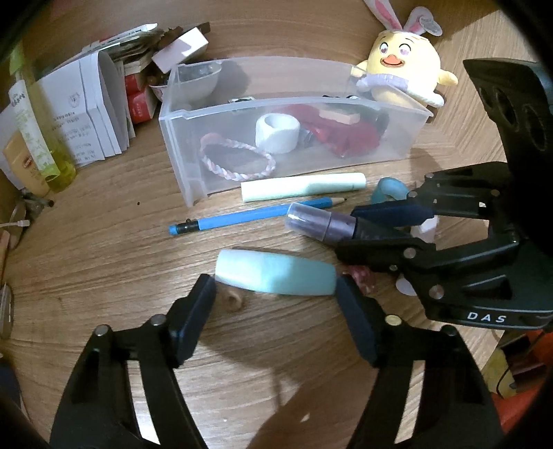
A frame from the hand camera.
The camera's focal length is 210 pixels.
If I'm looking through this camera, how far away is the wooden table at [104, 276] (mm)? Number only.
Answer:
115
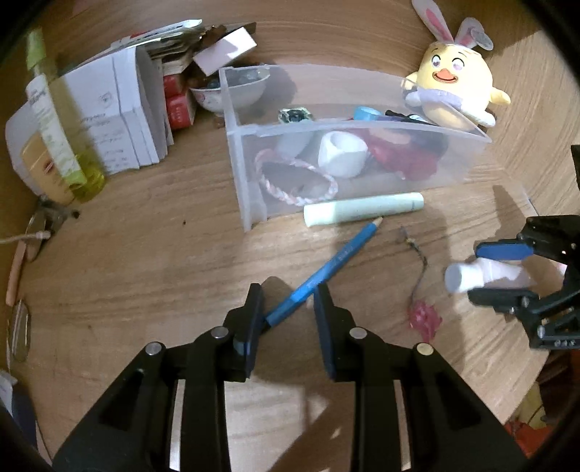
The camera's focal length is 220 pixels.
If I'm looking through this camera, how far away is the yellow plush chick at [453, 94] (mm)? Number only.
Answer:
222
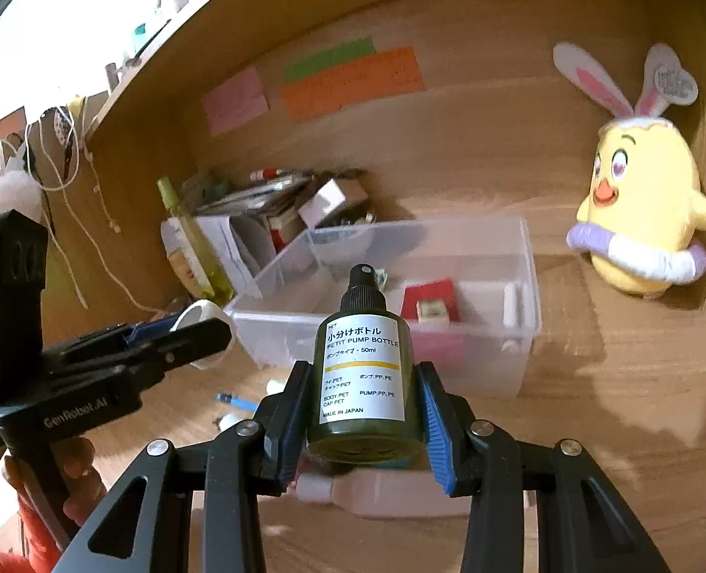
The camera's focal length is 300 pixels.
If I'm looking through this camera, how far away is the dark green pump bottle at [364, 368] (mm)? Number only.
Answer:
98
